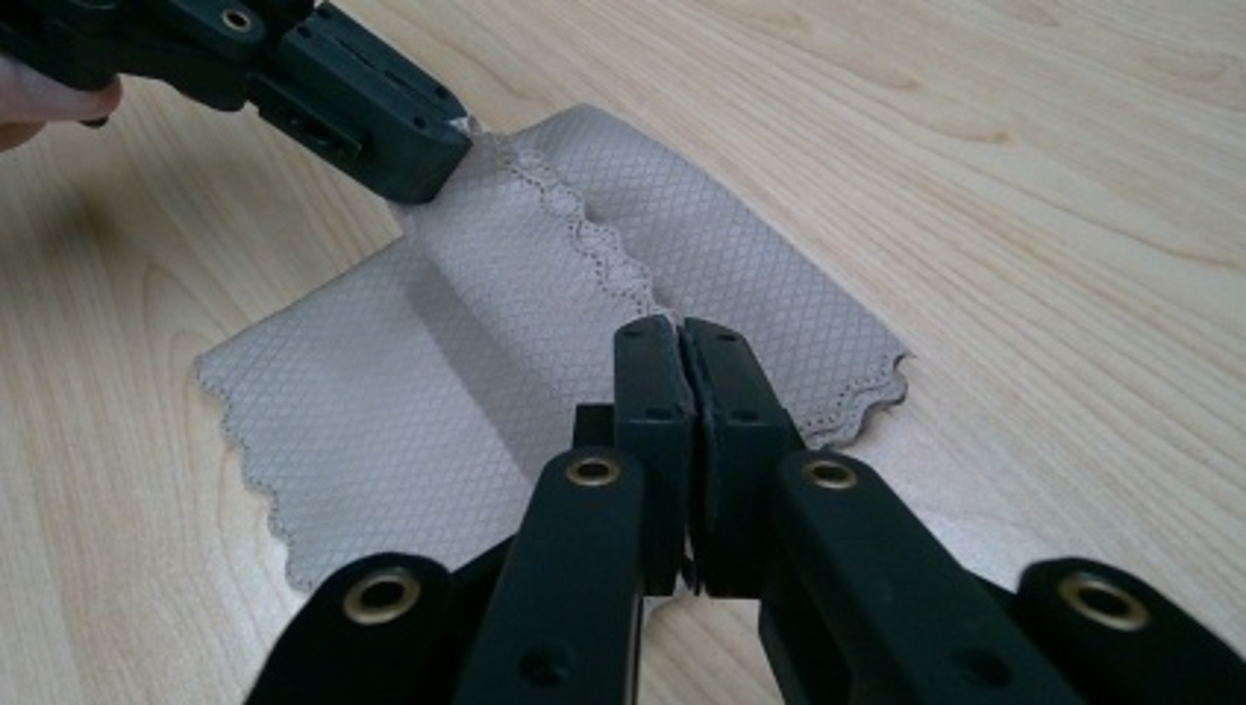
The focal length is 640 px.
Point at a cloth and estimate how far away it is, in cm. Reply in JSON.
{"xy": [404, 389], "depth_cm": 16.4}
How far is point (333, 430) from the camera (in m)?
0.160
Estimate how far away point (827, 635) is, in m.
0.063
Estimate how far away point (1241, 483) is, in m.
0.135
